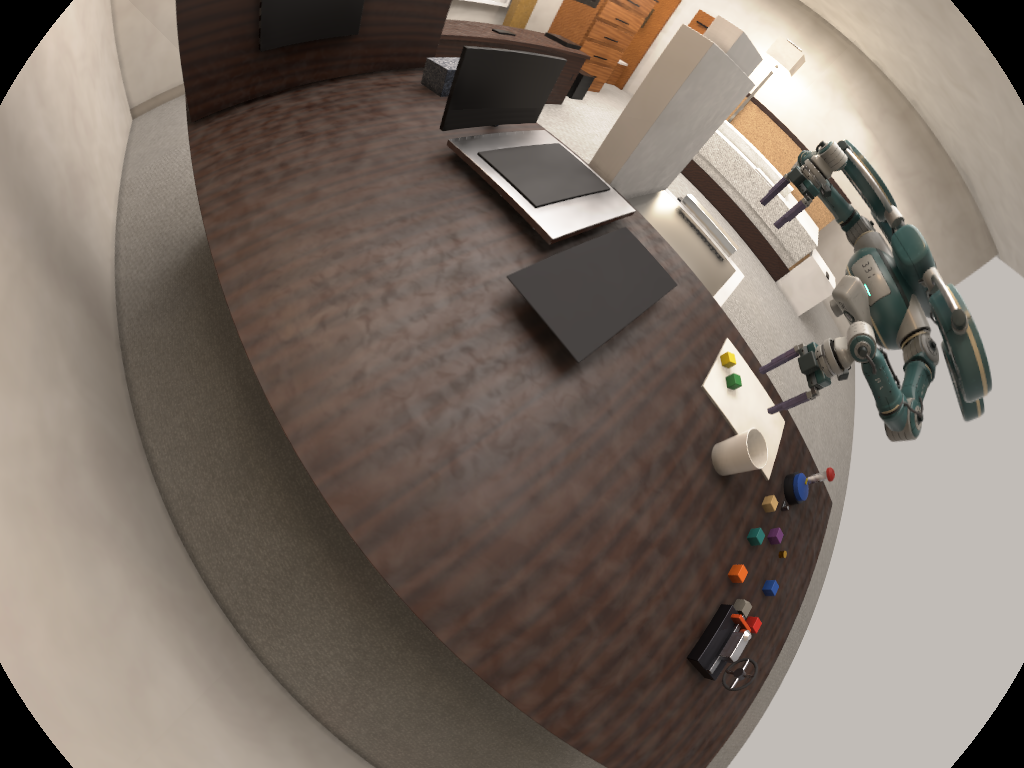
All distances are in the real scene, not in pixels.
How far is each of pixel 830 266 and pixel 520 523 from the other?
5546 millimetres

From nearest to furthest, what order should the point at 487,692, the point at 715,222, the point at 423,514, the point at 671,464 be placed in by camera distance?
the point at 423,514 → the point at 671,464 → the point at 487,692 → the point at 715,222

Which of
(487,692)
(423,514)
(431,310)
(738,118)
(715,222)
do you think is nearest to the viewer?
(423,514)

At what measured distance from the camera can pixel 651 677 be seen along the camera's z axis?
0.409 meters

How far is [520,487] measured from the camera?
0.472 metres

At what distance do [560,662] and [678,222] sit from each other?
133.9cm

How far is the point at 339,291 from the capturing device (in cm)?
48.6

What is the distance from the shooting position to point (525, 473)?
0.482 metres

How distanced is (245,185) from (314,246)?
0.274m

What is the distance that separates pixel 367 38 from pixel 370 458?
1.215 m

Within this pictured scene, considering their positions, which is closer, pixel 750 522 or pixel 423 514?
pixel 423 514

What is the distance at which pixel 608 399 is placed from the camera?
1.896 ft

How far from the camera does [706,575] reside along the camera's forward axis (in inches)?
20.26

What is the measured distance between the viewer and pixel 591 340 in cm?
55.2

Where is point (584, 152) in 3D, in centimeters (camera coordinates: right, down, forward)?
(59.6, -190.4, 241.8)

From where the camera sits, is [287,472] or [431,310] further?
[287,472]

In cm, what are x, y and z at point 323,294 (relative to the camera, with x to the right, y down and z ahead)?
(-29.0, -13.8, 47.5)

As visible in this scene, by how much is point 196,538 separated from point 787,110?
6424 mm

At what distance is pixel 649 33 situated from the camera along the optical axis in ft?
9.916

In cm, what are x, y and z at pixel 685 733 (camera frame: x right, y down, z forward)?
(33.3, 67.0, 37.1)

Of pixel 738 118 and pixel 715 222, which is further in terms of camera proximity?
pixel 738 118

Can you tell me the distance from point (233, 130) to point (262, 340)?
70.0cm

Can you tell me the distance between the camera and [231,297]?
417 mm
